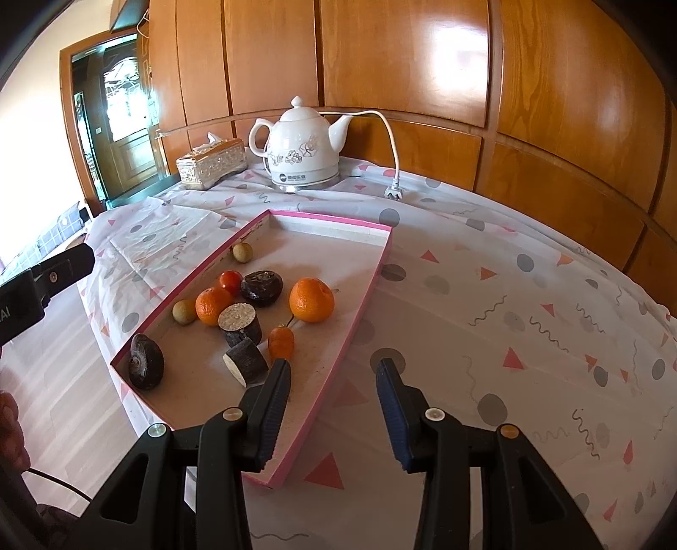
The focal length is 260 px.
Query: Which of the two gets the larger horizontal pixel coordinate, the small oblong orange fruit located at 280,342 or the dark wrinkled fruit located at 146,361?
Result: the small oblong orange fruit
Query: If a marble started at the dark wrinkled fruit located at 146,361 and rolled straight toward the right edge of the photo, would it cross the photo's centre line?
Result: yes
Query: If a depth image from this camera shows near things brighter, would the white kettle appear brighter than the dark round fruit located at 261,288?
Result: no
